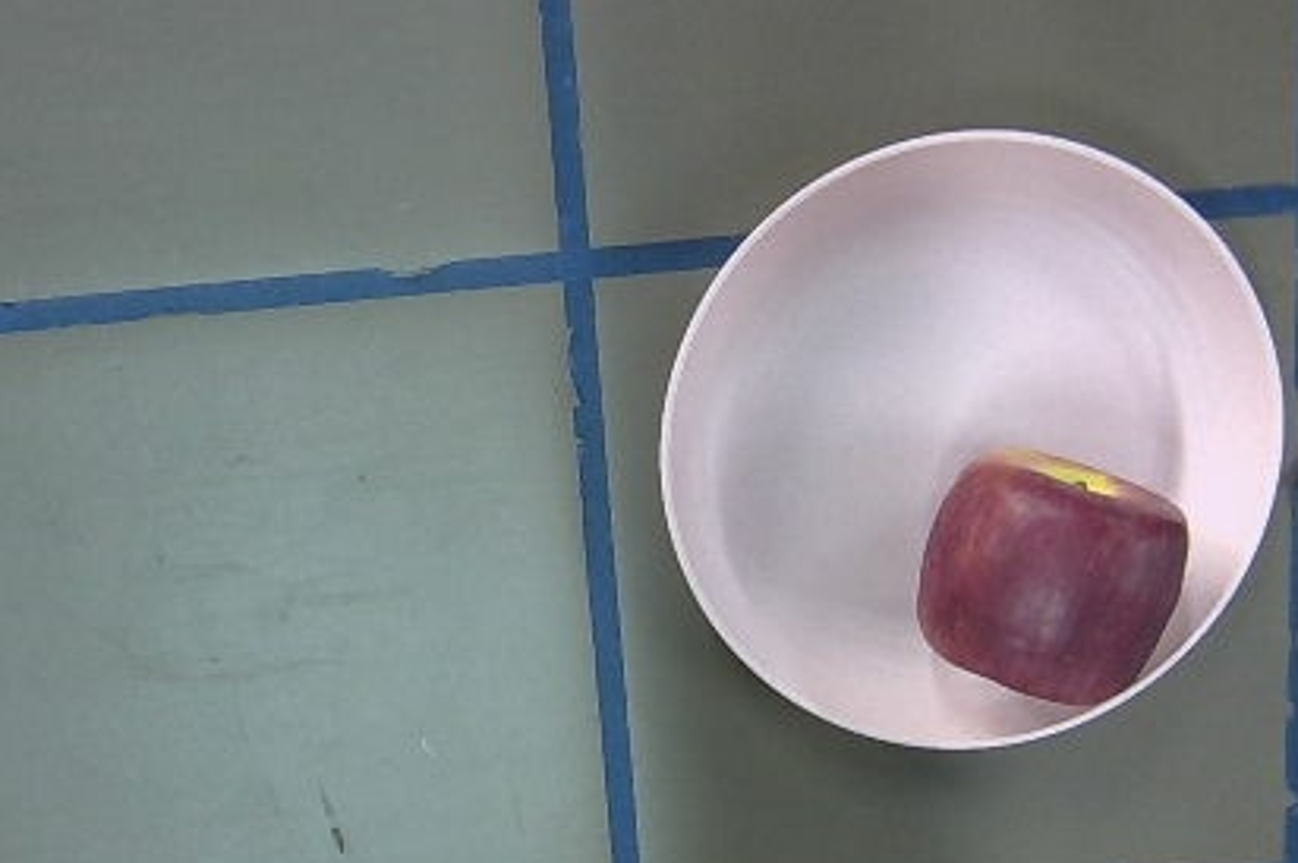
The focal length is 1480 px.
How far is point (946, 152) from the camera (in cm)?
44.9
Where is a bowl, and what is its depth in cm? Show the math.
Location: (968, 294)
Opposite edges: (971, 130), (971, 748)
Size in pixels = 748 - 130 = 618 px
Actual size ≈ 19.8 cm
Distance = focal length · actual size / size in pixels = 1480 · 19.8 / 618 = 47.4 cm
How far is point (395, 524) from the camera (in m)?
0.499
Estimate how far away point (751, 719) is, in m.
0.513
